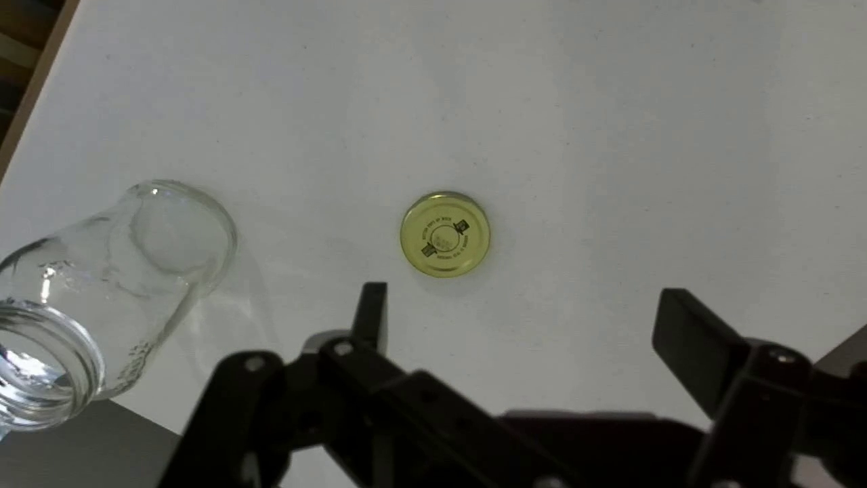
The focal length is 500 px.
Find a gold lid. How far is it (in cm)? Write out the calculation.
Pixel: (443, 229)
Endpoints: (400, 234), (490, 234)
Size in pixels = 490 − 400 = 90 px
Physical size ≈ 6.4 cm
Distance = focal length × physical size ÷ size in pixels = 500 × 6.4 ÷ 90 = 35.6 cm
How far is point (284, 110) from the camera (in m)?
0.33
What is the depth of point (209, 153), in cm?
34.4
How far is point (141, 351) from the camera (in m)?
0.25
